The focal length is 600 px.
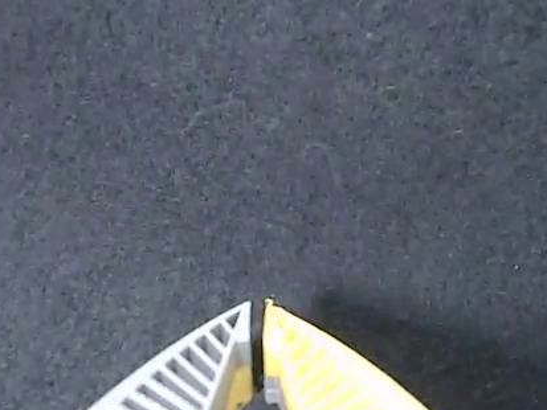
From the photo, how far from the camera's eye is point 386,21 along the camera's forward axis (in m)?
0.139

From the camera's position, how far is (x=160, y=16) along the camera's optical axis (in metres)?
0.149

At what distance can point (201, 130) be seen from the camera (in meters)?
0.145

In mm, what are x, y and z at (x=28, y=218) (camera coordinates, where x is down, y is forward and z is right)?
(4, 152, -61)

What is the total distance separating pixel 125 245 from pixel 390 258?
6.3 cm

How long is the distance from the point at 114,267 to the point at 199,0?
6.8cm

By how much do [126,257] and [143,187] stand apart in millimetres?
17

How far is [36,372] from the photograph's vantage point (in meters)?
0.150

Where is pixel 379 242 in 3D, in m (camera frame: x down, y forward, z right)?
(0.009, 0.136, 0.024)

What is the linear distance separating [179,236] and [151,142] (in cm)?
2.4

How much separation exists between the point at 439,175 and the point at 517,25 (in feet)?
0.123

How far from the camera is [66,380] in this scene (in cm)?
14.8

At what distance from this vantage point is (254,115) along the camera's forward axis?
14.3 centimetres

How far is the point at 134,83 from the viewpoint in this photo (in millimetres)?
149

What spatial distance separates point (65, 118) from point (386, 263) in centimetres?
8.6

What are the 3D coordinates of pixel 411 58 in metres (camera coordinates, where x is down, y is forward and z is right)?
(-0.033, 0.137, 0.031)

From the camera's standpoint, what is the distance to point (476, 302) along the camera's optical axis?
0.435 feet

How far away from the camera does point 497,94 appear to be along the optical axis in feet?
0.444
